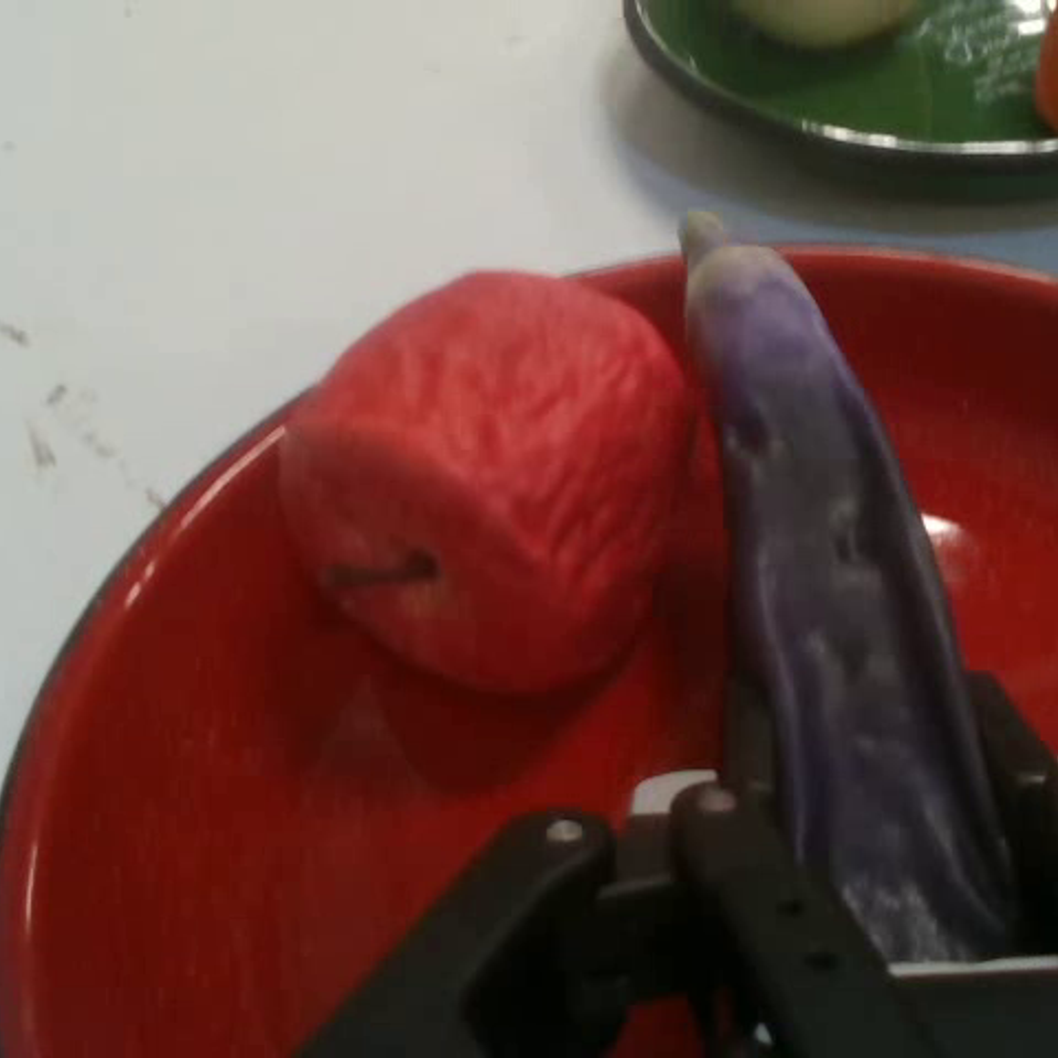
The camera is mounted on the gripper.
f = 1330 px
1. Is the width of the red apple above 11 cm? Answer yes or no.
No
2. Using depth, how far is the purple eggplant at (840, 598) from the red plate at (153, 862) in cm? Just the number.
12.2
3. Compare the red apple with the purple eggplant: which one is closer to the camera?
purple eggplant
